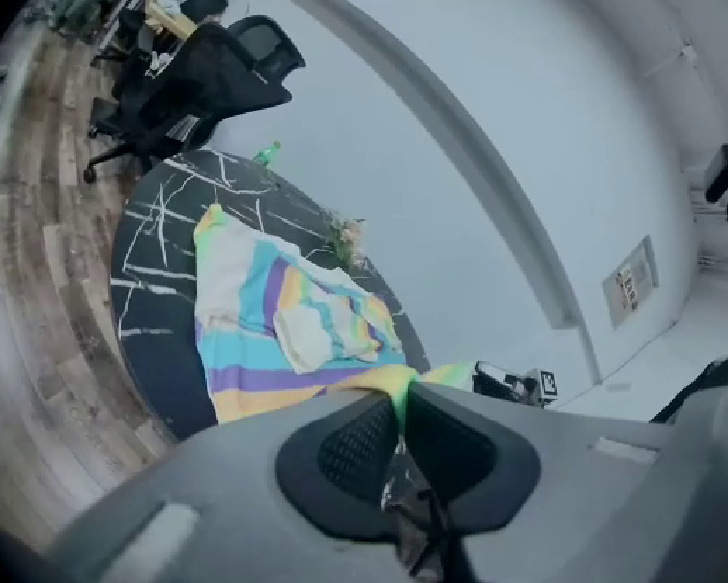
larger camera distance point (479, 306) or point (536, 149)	Point (479, 306)
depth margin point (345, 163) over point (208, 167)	28 in
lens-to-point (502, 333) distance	44 in
